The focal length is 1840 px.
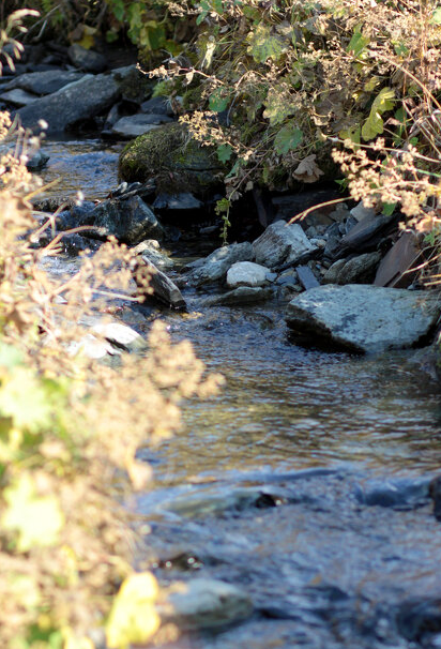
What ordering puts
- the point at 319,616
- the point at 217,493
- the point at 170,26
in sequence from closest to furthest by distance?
1. the point at 319,616
2. the point at 217,493
3. the point at 170,26

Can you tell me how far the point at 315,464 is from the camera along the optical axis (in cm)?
740

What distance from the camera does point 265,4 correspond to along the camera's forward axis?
1306cm

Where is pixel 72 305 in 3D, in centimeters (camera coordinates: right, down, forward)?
(-56, -7, 701)

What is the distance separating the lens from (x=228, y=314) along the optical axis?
11665 millimetres

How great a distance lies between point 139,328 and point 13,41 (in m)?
4.69

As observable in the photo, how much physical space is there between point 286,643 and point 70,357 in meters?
1.45

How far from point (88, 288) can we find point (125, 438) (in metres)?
1.87

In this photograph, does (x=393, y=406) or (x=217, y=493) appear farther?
(x=393, y=406)

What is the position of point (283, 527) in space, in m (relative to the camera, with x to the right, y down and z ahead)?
(0.22, 0.70, 6.40)

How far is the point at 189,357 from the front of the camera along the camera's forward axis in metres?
5.46

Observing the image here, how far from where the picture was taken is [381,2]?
11.9 m

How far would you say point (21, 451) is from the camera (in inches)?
178

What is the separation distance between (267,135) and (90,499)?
9.15 metres

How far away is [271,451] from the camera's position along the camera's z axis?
25.3ft

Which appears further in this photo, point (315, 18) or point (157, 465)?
point (315, 18)

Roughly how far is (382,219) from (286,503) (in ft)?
18.6

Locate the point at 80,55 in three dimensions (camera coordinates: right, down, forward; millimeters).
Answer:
(-1874, -3611, 24613)

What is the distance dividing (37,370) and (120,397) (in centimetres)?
78

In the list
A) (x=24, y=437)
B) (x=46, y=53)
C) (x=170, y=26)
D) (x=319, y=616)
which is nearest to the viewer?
(x=24, y=437)

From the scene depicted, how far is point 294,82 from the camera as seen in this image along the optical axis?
1273cm

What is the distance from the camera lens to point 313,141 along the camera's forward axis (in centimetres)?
1304

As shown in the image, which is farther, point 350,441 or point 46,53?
point 46,53
